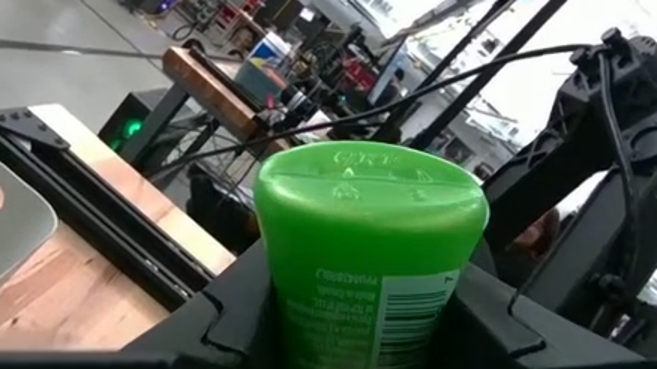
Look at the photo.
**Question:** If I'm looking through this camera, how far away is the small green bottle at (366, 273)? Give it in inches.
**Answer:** 2.9 inches

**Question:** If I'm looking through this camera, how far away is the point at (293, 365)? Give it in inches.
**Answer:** 3.4 inches

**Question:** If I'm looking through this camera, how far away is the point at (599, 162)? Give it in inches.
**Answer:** 14.7 inches

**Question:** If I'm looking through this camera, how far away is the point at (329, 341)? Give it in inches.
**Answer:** 3.2 inches

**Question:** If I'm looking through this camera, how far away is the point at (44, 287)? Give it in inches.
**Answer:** 13.4 inches

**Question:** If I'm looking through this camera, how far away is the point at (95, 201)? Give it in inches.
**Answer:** 17.9 inches

